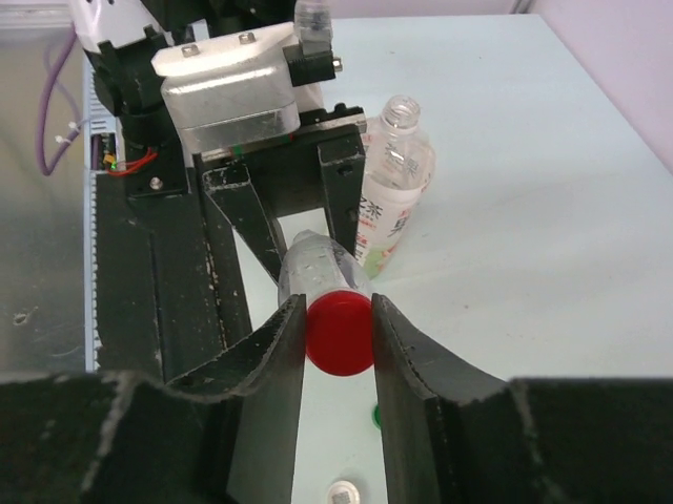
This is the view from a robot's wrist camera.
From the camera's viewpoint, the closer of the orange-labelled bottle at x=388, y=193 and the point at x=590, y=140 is the orange-labelled bottle at x=388, y=193.
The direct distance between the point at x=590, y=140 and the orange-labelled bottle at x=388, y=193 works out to 51.6 cm.
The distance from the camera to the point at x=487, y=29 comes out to 79.0 cm.
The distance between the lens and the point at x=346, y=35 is 71.7 cm.
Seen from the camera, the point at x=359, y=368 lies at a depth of 15.3 cm.
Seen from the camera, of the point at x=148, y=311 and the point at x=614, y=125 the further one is the point at x=614, y=125.
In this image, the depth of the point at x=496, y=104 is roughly 68.1 cm.
